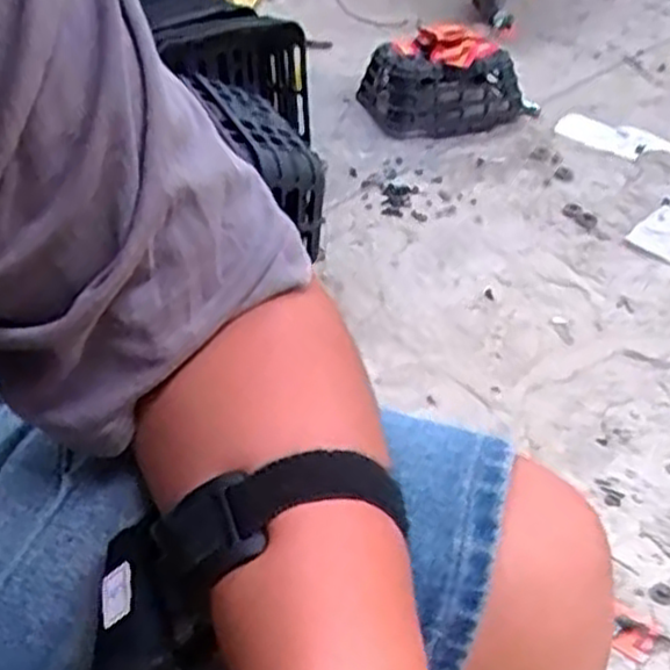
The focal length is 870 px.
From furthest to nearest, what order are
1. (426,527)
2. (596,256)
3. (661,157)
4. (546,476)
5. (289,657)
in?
(661,157), (596,256), (546,476), (426,527), (289,657)

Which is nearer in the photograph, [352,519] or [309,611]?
[309,611]

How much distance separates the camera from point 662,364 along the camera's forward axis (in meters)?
1.244

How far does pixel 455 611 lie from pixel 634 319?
1.069m

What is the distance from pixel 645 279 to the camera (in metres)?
1.362

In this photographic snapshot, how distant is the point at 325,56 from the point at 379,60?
0.789 ft

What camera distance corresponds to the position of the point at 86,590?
1.194ft

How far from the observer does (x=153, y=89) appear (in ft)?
0.970

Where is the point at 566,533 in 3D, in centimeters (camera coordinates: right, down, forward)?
(9.6, 8.2, 35.6)

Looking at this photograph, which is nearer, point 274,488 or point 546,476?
point 274,488

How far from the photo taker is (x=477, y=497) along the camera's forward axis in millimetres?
361

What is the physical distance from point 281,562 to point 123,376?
97mm

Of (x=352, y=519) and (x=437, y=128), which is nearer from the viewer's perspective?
(x=352, y=519)

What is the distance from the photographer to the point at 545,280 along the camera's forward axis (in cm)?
140.1

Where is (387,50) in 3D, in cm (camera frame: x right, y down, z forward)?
(10.6, -57.1, 177.0)

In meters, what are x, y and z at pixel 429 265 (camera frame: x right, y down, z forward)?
(0.156, -0.115, 1.444)

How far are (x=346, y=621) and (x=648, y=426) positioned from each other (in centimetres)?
98.4

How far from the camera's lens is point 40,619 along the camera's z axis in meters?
0.362

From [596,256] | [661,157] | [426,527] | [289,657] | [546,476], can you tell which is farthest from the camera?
[661,157]

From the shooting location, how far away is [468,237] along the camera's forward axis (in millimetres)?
1467

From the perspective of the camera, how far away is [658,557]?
38.45 inches

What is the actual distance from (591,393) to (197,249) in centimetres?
97.8

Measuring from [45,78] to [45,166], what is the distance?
0.027 metres
